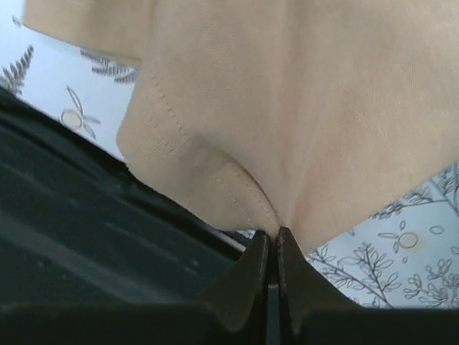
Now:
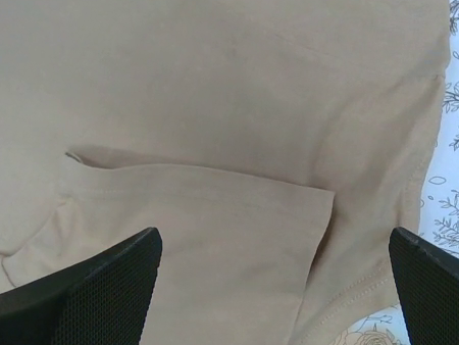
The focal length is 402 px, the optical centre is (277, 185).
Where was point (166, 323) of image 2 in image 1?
out of view
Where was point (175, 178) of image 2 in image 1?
out of view
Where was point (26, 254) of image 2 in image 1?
out of view
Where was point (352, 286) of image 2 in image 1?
out of view
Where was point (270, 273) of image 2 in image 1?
out of view
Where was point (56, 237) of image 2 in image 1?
out of view
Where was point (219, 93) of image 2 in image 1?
out of view
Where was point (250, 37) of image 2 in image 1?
out of view
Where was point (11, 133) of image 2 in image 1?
out of view
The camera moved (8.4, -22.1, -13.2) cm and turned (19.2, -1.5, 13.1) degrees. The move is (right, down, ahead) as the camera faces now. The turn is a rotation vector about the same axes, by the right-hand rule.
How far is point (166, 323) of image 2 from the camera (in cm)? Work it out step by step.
Match in image 1: out of view, so can't triangulate
Depth by eye ≈ 27.1 cm
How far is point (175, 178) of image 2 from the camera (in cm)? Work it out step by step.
Match in image 1: out of view, so can't triangulate
Depth by eye ≈ 25.6 cm
